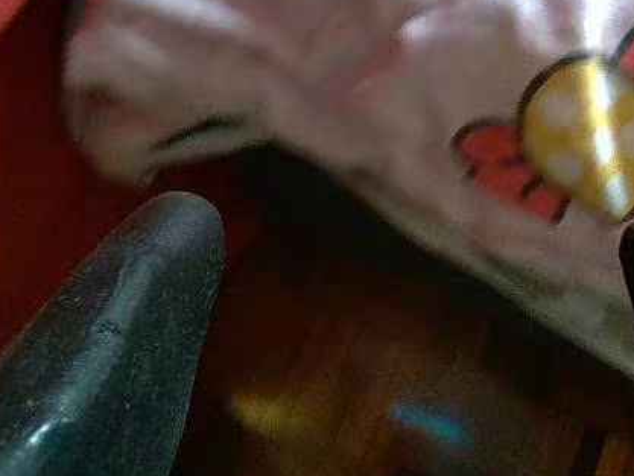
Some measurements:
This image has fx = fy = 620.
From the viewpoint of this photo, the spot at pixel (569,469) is 604 mm away.
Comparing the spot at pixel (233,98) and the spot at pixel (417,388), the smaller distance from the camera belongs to the spot at pixel (233,98).
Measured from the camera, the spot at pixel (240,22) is 275 mm away.
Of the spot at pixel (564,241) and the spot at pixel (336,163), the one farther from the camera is the spot at pixel (336,163).
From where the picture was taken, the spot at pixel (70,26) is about 304 mm away.
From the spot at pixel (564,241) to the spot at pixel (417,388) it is 402 mm.
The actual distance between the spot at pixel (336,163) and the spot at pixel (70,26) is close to 146 mm.
